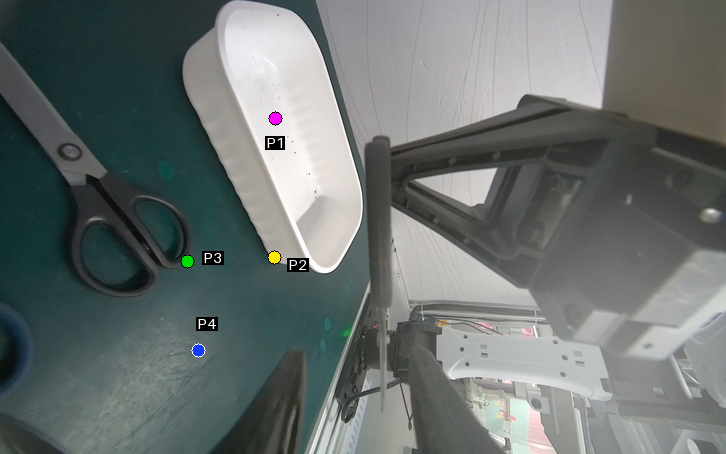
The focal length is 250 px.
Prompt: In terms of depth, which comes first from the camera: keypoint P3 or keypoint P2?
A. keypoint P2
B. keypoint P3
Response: B

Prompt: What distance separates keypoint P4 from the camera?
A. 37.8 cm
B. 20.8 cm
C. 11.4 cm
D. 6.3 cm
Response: B

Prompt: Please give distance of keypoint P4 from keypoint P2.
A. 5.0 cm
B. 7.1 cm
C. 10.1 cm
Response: C

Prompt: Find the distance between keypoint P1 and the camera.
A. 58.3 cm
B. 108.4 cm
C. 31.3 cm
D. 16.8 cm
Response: C

